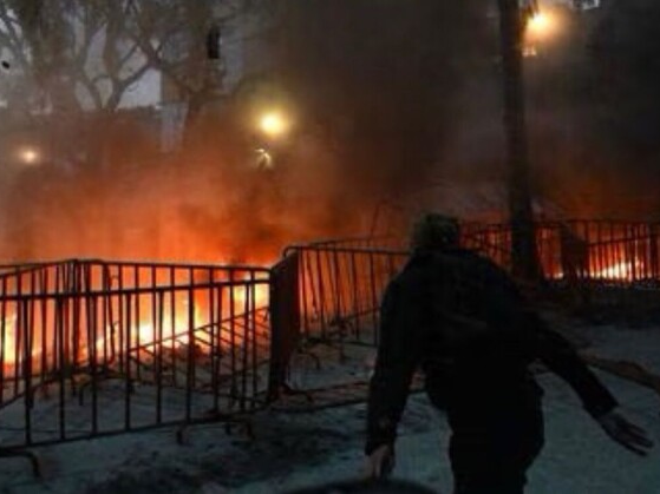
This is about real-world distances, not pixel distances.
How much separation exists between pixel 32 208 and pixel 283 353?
2125 cm

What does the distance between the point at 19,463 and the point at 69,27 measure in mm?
22481

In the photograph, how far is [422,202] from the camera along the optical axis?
19637 millimetres

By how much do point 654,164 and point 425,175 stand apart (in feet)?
17.8

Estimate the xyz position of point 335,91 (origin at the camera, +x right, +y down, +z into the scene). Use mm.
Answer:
(146, -3898, 20873)

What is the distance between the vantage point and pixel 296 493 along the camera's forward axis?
2038mm

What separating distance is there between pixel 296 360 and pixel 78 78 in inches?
750

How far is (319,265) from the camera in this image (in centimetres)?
984

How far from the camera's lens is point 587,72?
21397 millimetres

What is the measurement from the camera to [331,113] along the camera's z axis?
68.5 ft

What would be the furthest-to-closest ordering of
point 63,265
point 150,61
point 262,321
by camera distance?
point 150,61, point 262,321, point 63,265

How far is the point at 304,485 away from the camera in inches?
199

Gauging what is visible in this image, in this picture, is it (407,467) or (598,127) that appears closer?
(407,467)

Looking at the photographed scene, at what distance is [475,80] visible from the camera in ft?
68.8

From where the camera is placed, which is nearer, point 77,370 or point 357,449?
point 357,449

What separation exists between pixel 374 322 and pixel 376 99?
11076 millimetres

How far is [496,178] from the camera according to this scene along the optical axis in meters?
20.3

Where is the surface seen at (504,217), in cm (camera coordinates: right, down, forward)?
(390, -66, 1875)

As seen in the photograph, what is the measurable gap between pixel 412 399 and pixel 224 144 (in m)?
18.5

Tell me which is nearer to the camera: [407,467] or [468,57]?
[407,467]

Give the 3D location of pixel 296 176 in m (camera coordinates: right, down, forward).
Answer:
(-0.83, -1.77, 20.84)

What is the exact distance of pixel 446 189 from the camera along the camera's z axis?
19.9 meters

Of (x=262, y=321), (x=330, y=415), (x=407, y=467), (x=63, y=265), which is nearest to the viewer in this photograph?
(x=407, y=467)
